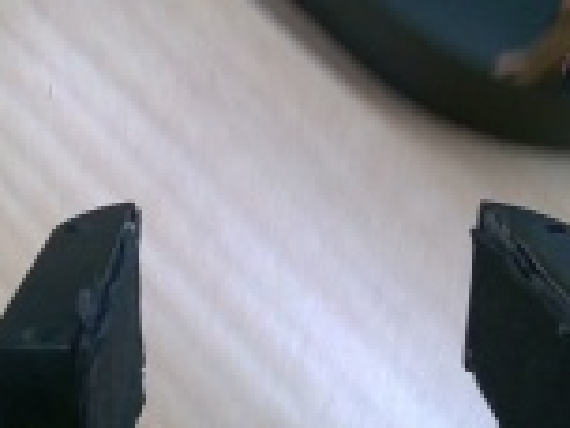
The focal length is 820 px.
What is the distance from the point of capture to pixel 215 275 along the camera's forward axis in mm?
195

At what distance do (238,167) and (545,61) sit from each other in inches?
3.29

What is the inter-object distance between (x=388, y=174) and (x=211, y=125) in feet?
0.153

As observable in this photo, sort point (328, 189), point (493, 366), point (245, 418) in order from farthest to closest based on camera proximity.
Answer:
point (328, 189) > point (245, 418) > point (493, 366)

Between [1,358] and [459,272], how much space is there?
0.475 ft

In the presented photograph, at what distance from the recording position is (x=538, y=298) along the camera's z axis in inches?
3.32

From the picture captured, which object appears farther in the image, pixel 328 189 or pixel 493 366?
pixel 328 189

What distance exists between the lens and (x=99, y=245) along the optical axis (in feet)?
0.294

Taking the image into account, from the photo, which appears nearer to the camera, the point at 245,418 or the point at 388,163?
the point at 245,418

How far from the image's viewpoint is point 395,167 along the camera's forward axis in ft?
0.683

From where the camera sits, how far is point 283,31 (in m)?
0.221

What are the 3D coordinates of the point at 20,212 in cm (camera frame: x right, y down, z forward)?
(-6.6, 0.0, 19.8)

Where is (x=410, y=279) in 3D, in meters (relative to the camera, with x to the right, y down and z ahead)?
(0.030, 0.016, 0.197)

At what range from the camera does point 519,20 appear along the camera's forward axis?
226mm

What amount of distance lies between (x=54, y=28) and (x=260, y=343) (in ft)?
0.338

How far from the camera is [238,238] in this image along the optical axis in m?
0.199

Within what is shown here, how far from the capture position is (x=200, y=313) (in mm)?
191

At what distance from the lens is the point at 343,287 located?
0.195m

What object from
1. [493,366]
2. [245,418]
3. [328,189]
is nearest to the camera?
[493,366]

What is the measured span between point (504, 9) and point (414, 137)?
0.156 feet

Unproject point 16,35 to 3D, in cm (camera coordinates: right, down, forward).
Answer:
(-7.3, -4.8, 21.7)

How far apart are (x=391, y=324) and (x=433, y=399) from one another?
0.019 meters
